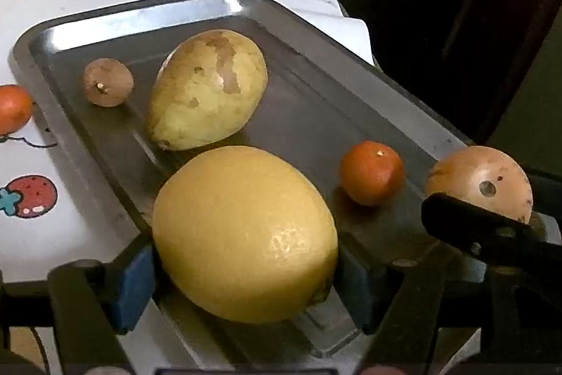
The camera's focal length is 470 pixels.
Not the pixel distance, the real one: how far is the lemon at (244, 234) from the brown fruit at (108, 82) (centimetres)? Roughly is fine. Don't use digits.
Fourteen centimetres.
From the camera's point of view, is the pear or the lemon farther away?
The pear.
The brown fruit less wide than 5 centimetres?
Yes.
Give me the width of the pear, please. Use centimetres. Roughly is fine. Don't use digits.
Five centimetres.
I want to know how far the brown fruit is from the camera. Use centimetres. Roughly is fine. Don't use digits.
Twenty-four centimetres.
